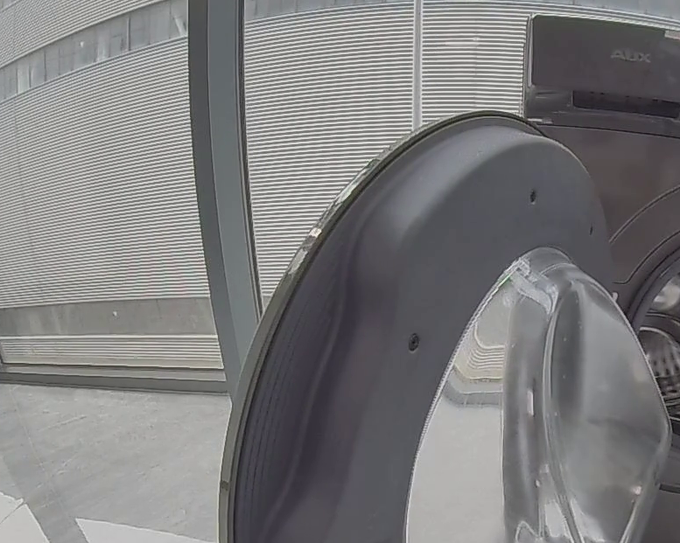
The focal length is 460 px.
### depth from camera for the spot at pixel column 386, row 428
Use inches.
about 7 inches

### depth from camera for the spot at pixel column 298, row 409
Use inches.
about 7 inches

### depth from camera for the spot at pixel column 201, row 77
Use inches.
about 49 inches

